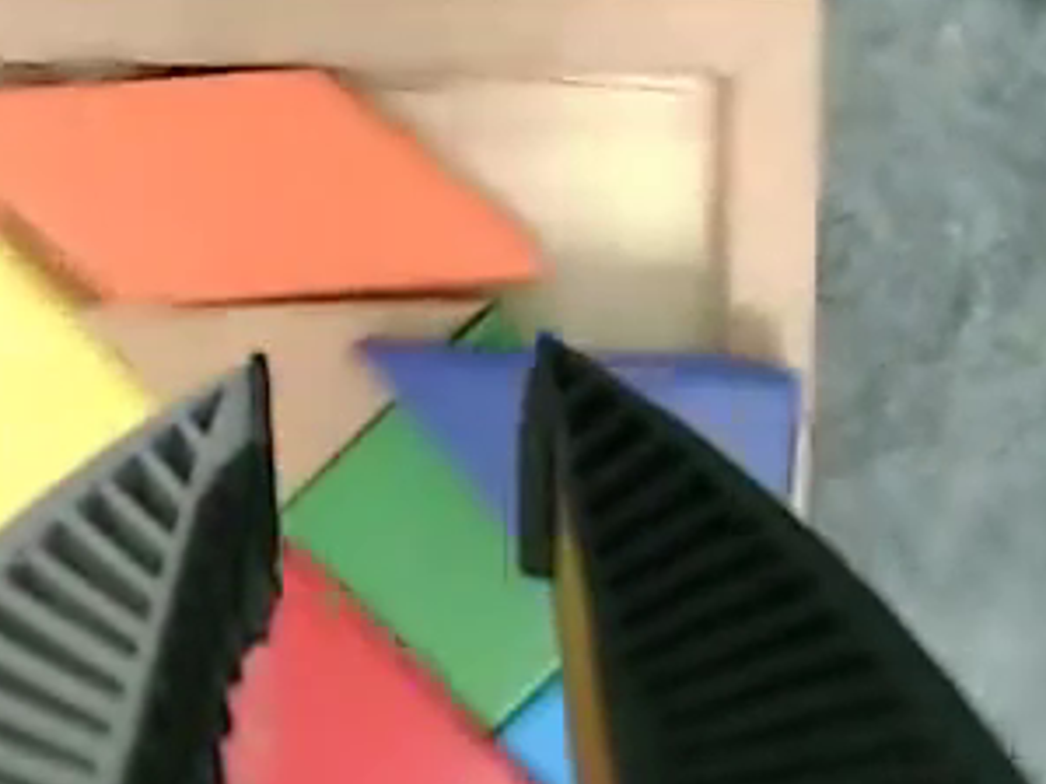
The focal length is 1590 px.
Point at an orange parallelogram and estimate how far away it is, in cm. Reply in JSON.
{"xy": [204, 183], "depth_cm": 18.1}
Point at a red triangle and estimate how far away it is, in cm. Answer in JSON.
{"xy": [365, 778], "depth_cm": 18.1}
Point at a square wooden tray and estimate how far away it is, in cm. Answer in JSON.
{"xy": [278, 12], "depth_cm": 18.1}
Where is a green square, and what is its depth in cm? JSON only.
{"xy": [432, 551], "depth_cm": 17.8}
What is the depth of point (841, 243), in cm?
18.7
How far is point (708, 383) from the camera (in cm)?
17.3
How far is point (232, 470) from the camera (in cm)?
11.5
